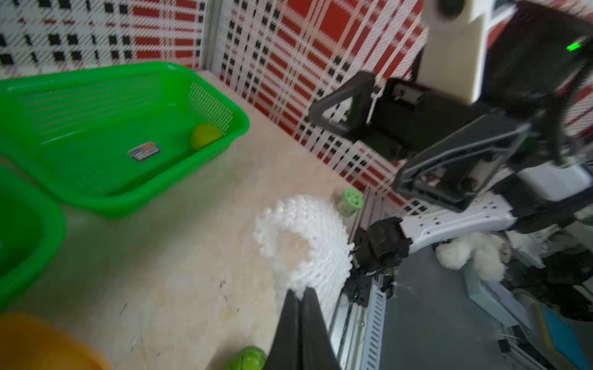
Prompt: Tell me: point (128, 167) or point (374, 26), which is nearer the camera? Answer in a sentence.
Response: Point (128, 167) is nearer.

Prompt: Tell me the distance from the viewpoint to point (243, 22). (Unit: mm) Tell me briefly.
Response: Looks like 677 mm.

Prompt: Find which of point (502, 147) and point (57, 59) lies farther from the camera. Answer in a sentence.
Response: That would be point (57, 59).

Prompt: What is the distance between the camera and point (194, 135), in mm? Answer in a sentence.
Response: Point (194, 135) sits about 474 mm away.

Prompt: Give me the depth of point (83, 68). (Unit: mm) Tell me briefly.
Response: Somewhere near 503 mm.

